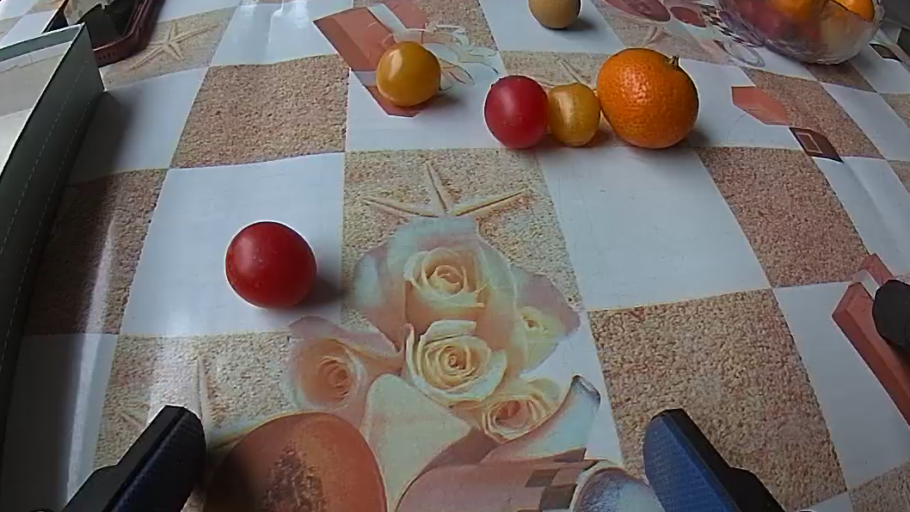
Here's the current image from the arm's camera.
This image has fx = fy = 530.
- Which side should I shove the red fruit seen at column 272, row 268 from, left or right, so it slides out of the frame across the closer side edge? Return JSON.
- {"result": "right"}
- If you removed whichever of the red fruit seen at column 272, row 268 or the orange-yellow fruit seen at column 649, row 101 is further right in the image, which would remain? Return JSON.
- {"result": "the red fruit"}
